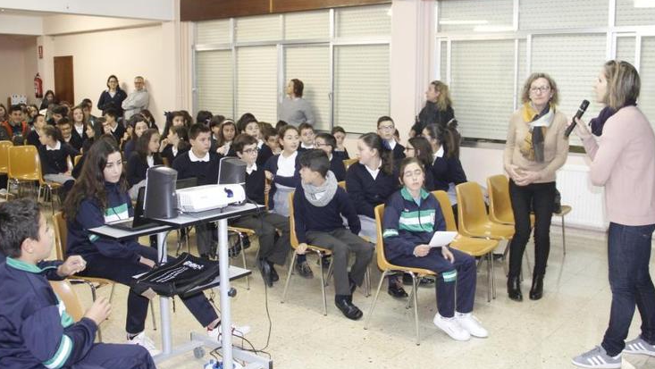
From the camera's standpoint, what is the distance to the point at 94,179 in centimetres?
367

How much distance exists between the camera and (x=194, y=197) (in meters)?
2.90

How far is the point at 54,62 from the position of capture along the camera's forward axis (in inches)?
547

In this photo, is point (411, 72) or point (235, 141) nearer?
point (235, 141)

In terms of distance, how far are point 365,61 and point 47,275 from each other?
5722mm

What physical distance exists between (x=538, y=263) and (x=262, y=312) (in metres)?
1.91

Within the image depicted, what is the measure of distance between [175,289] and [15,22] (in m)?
12.3

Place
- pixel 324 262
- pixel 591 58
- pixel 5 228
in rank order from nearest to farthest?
pixel 5 228 → pixel 324 262 → pixel 591 58

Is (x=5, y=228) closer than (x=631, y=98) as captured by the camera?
Yes

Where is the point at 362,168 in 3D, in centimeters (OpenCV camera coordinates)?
(26, -12, 504)

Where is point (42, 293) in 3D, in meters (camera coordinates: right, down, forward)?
(-0.98, 0.38, 2.33)

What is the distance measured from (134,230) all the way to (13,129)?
8476 millimetres

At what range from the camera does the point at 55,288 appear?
2.72 m

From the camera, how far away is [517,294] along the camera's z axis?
4713 mm

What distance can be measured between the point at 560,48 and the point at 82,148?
5304 millimetres

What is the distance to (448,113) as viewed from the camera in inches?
285

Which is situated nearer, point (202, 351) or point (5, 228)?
point (5, 228)

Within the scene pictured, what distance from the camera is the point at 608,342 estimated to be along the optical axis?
3616mm

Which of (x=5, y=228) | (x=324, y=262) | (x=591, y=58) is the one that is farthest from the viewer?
(x=591, y=58)

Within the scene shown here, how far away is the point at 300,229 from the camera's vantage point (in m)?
4.59

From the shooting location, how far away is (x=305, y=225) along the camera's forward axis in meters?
4.64

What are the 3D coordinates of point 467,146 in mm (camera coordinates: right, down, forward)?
(1540, -423, 7517)

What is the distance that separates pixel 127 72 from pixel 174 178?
9561 mm
